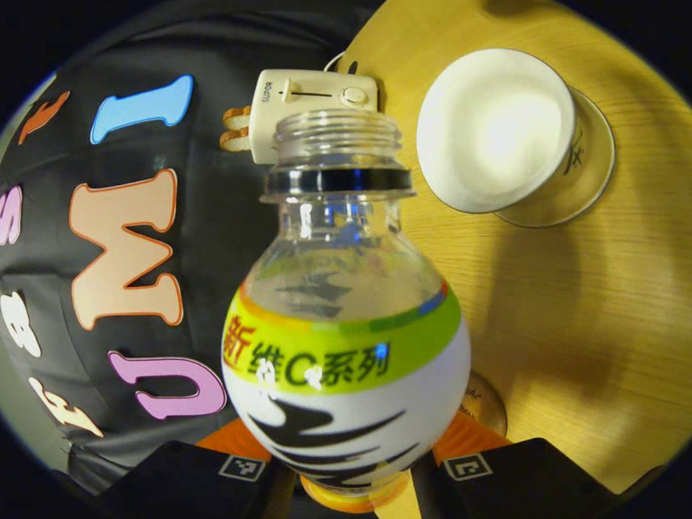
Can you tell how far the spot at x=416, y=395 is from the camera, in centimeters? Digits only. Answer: 5.7
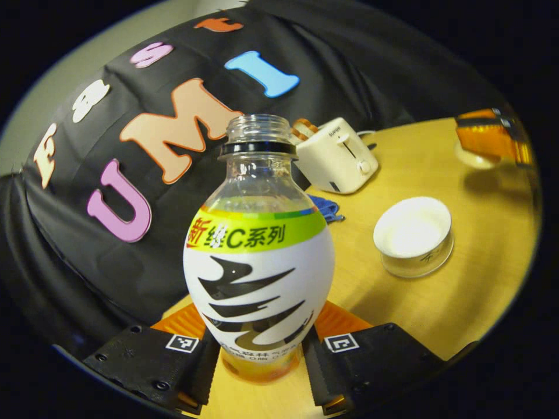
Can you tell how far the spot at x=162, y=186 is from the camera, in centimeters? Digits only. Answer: 61.6
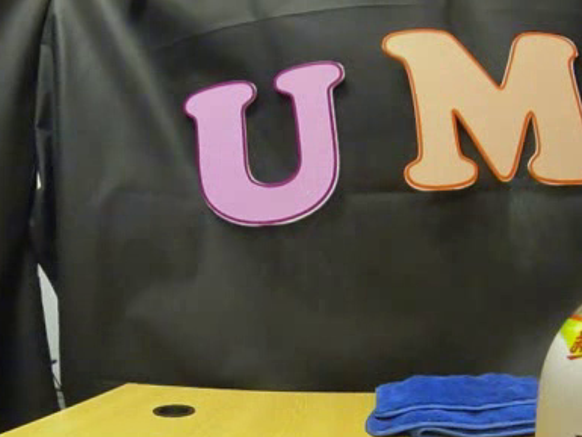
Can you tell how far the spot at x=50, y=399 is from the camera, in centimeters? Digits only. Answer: 87.0
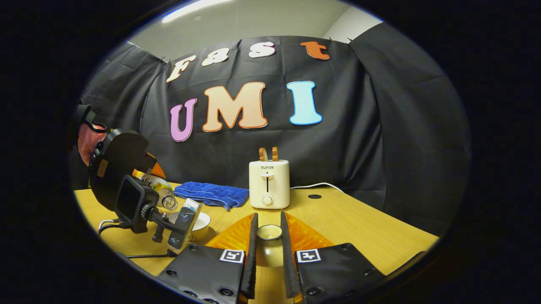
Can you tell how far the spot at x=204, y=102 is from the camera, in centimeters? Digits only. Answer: 77.4
